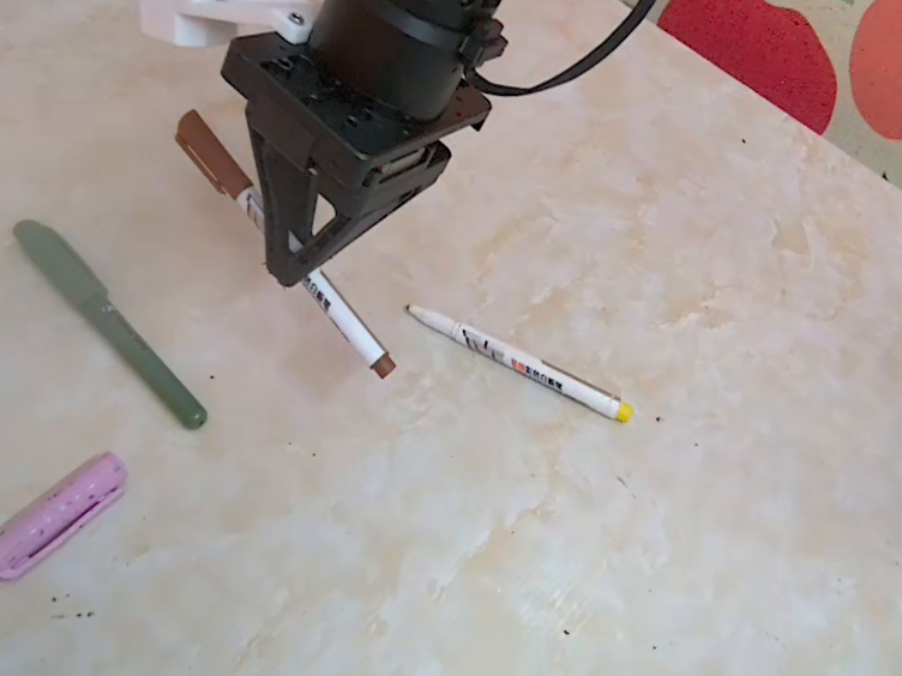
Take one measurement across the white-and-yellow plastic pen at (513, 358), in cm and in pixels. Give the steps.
Actual size ~ 13.0 cm
Opposite edges: (408, 307), (630, 416)
Size in pixels = sqrt((630 - 408)**2 + (416 - 307)**2) = 247 px
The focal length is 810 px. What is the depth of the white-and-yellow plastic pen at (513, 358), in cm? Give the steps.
Distance = focal length * actual size / size in pixels = 810 * 13.0 / 247 = 42.6 cm
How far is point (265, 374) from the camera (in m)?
0.391
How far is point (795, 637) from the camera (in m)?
0.377
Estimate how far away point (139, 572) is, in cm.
32.0
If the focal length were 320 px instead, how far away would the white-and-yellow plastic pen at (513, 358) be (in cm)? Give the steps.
Distance = focal length * actual size / size in pixels = 320 * 13.0 / 247 = 16.8 cm
